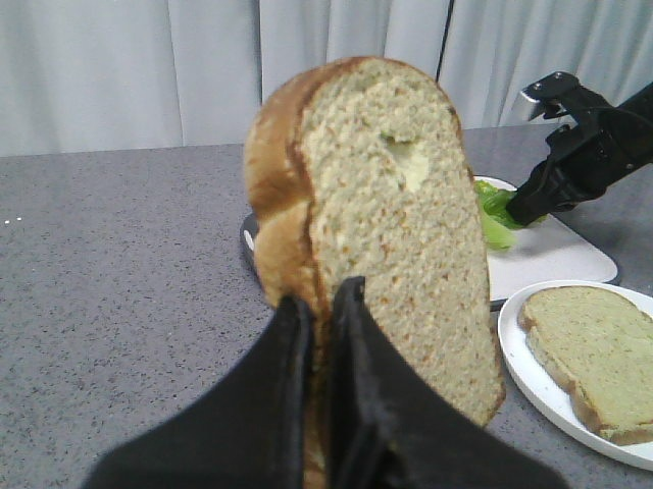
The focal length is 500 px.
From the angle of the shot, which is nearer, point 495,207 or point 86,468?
point 86,468

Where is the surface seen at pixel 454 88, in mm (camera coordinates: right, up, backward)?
(206, 217, -815)

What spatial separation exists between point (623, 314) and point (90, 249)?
0.48 meters

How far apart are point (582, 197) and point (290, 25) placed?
1.417 ft

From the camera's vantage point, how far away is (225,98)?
0.71 m

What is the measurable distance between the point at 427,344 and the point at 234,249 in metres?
0.38

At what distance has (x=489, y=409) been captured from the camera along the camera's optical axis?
17.3 cm

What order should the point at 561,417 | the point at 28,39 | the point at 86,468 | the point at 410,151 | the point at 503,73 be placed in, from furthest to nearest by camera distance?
1. the point at 503,73
2. the point at 28,39
3. the point at 561,417
4. the point at 86,468
5. the point at 410,151

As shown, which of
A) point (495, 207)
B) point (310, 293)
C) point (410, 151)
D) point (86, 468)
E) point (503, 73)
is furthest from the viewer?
point (503, 73)

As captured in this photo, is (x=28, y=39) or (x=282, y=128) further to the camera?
(x=28, y=39)

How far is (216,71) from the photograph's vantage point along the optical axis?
68.4cm

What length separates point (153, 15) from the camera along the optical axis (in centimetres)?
62.8

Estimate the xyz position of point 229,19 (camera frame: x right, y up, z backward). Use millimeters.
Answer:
(-128, 264, -657)

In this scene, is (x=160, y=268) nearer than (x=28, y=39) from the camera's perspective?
Yes

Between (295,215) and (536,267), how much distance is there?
0.43 m

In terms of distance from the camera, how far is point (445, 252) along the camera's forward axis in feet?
0.51

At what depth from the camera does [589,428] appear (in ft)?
1.06

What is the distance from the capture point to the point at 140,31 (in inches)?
25.00

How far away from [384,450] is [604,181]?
1.538 ft

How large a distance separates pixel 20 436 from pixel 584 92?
52.4cm

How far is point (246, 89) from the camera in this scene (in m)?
0.71

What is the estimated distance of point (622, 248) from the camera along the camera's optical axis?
0.54 meters

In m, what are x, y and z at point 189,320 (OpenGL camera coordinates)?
(-0.113, -0.081, -0.412)
